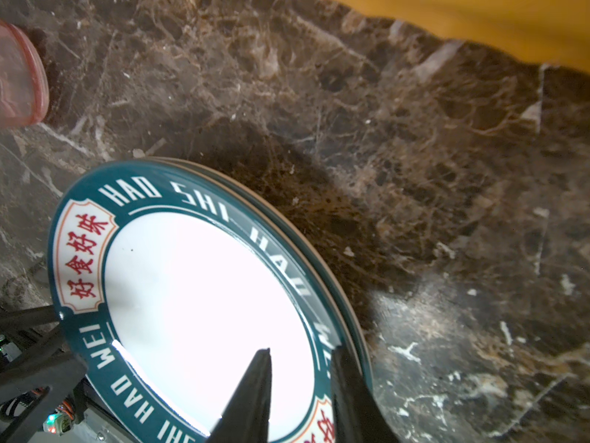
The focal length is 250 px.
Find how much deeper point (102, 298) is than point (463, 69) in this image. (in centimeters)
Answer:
about 8.9 centimeters
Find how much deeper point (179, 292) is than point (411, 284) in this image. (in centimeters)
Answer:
about 4.2 centimeters
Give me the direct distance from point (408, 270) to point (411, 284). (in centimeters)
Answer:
about 0.6 centimeters
